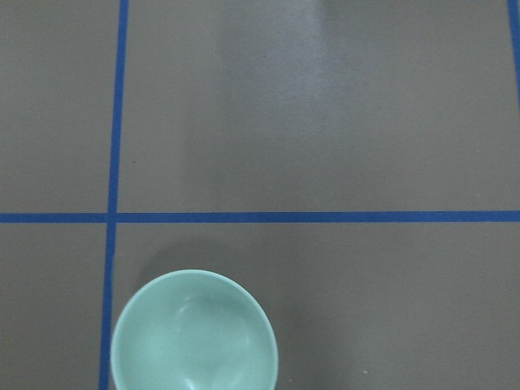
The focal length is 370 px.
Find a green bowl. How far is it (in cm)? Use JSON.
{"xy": [192, 331], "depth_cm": 34.7}
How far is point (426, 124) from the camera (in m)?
0.36
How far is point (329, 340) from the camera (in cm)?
34.4
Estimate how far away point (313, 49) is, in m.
0.38
